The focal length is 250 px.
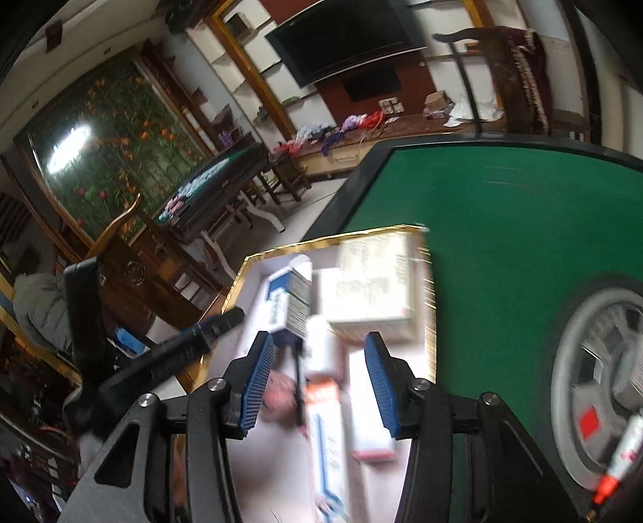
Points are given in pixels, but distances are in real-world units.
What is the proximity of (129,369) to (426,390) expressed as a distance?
0.483ft

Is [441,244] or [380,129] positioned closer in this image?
[441,244]

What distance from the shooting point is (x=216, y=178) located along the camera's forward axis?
1.348 m

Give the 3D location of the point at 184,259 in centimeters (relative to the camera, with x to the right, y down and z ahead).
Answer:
(-51.5, -5.4, 85.5)

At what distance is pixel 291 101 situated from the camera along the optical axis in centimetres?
211.0

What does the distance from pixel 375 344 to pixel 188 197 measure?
1.605m

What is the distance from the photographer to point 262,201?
8.415 ft

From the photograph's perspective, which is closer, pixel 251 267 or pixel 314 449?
pixel 314 449

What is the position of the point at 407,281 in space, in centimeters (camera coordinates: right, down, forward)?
(7.4, 0.7, 19.7)

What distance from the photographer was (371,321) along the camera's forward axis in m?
0.190

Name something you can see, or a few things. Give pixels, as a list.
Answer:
- small tube (620,454)

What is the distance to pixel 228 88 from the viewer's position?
83.07 inches

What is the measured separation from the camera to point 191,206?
126.3 cm

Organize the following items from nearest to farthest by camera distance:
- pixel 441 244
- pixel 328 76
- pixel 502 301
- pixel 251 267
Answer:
pixel 502 301 < pixel 441 244 < pixel 251 267 < pixel 328 76

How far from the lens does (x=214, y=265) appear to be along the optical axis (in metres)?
2.185

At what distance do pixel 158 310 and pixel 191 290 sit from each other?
1.381 meters

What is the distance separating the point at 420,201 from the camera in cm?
32.4

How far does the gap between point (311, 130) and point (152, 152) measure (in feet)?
6.009
